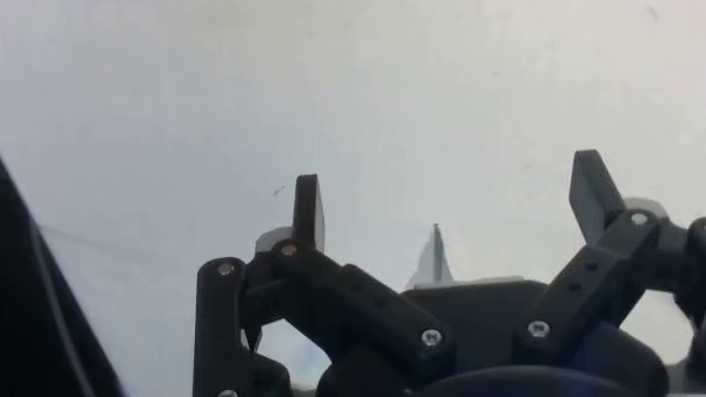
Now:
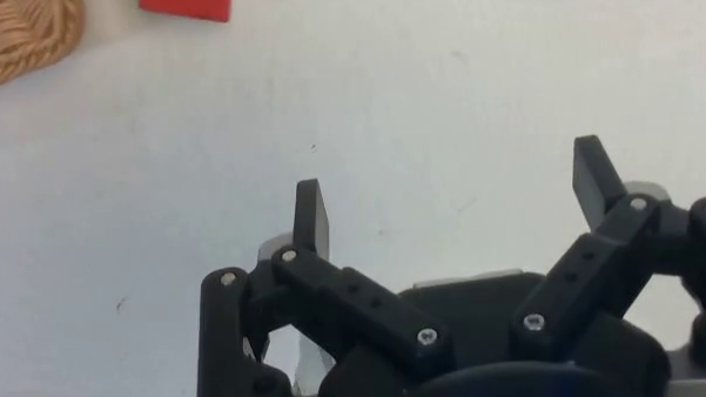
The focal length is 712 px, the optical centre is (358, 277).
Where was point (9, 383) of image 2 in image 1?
[158, 245]
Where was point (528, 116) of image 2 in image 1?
[695, 77]
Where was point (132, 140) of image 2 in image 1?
[340, 38]
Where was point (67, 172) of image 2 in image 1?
[274, 58]
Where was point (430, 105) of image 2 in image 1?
[613, 50]
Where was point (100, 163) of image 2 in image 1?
[305, 55]
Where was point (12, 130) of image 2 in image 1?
[239, 11]
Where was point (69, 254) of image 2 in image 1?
[250, 135]
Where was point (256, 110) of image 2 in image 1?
[457, 29]
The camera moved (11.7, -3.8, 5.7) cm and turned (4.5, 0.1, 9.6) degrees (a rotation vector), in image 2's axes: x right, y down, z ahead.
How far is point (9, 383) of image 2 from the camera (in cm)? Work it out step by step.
Match in image 1: (158, 245)
Lens distortion: small
With the camera's turn undone = (158, 245) rotated by (-4.5, -0.1, -9.6) degrees = (159, 335)
Shift in x = 159 - 9 = 150 px
Pixels from centre = 159 - 358 = -199 px
Depth = (focal length * move right - pixels from centre * move ahead) / shift = (712 * 11.7 - (-199) * 5.7) / 150 = (8330.4 - (-1134.3)) / 150 = 9464.7 / 150 = 63.1 cm
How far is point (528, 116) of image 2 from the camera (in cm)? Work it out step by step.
Match in image 1: (695, 77)
Lens distortion: small
With the camera's turn undone = (695, 77) rotated by (-4.5, -0.1, -9.6) degrees = (654, 84)
Shift in x = 654 - 528 = 126 px
Pixels from centre = 654 - 358 = 296 px
Depth = (focal length * move right - pixels from centre * move ahead) / shift = (712 * 11.7 - 296 * 5.7) / 126 = (8330.4 - 1687.2) / 126 = 6643.2 / 126 = 52.7 cm
